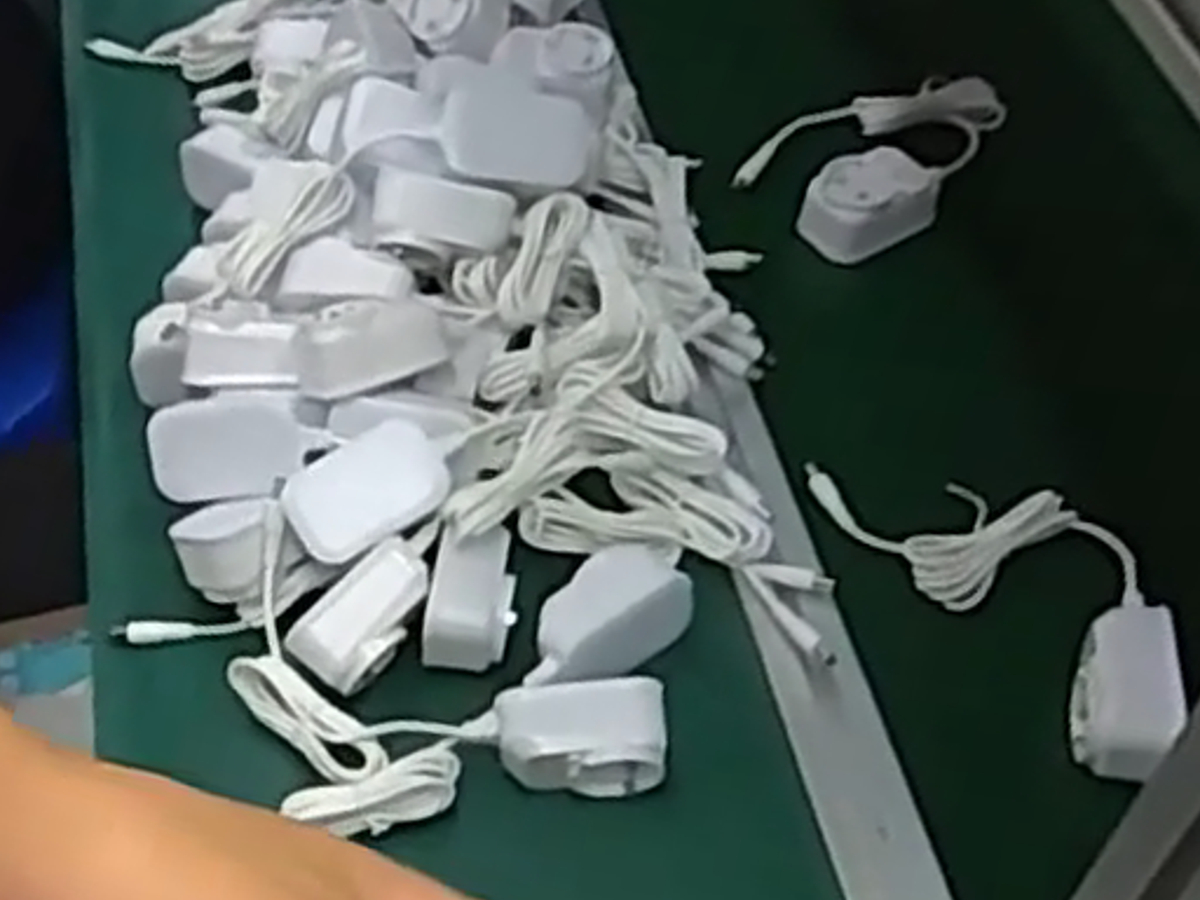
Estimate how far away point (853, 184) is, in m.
0.847
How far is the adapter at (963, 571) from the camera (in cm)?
70.2
